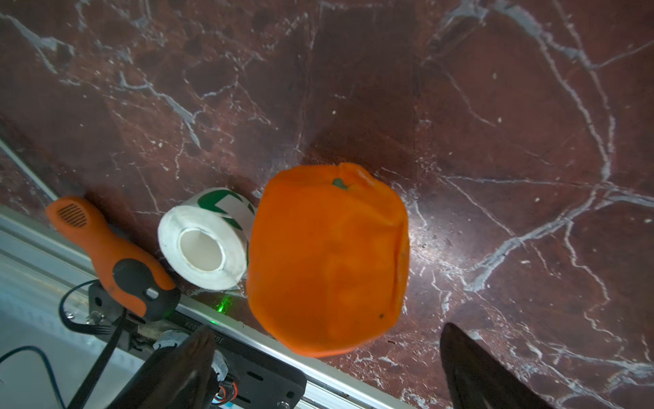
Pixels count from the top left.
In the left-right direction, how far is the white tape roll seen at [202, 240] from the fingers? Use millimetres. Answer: left: 71
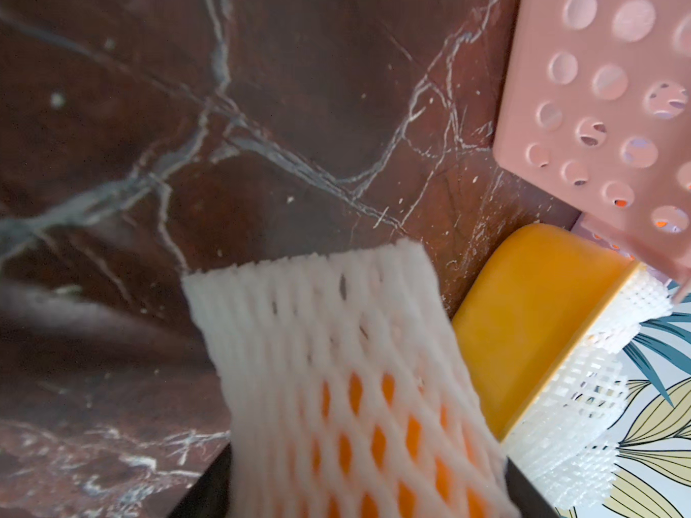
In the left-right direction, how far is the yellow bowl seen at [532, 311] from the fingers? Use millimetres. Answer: right: 95
